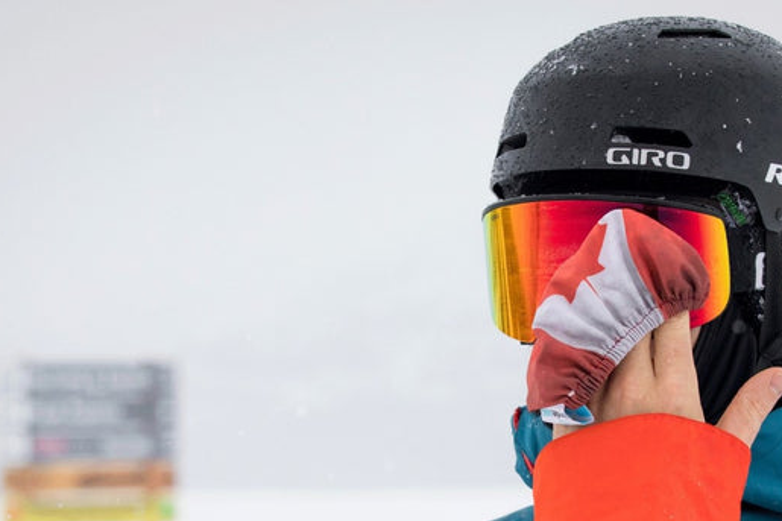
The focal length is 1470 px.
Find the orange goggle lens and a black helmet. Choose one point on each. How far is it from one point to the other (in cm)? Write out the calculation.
Orange goggle lens: pixel (562, 234), depth ≈ 106.2 cm
Black helmet: pixel (700, 154), depth ≈ 110.0 cm
Gap in the image plane ≈ 12.4 cm
Depth gap = 110.0 - 106.2 = 3.8 cm
Distance = sqrt(gap in the image plane^2 + depth gap^2) = sqrt(12.4^2 + 3.8^2) = 13.0 cm
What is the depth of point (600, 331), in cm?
87.5
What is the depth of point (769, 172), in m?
1.114
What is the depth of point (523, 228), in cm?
108.7
